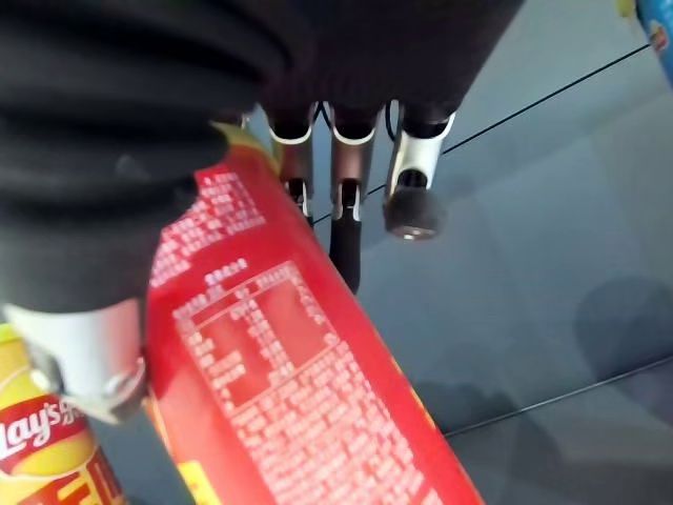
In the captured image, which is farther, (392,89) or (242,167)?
(242,167)

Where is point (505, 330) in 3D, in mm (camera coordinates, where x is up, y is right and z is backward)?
(-53, 158, -284)

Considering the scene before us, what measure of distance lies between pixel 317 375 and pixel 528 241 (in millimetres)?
260

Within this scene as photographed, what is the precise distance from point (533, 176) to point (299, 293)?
0.263 m

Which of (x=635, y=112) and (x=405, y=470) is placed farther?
(x=635, y=112)

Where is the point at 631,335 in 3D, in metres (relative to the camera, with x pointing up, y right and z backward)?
(-0.053, 0.249, -0.265)

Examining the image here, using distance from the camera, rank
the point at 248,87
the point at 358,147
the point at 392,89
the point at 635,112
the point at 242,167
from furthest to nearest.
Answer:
the point at 635,112, the point at 358,147, the point at 242,167, the point at 392,89, the point at 248,87

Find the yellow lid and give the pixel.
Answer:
(8, 334)

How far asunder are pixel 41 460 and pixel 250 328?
0.140 meters

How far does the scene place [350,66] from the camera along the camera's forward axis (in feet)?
0.223

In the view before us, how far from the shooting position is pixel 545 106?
0.857 feet

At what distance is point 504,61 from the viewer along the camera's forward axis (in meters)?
0.264

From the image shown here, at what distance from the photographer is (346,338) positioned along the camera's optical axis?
0.092 meters

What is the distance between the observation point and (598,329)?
269 millimetres

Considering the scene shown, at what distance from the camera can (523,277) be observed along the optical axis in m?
0.277

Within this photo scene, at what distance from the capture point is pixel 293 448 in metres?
0.080

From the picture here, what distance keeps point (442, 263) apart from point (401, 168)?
0.581ft

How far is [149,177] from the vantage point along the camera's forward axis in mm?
46
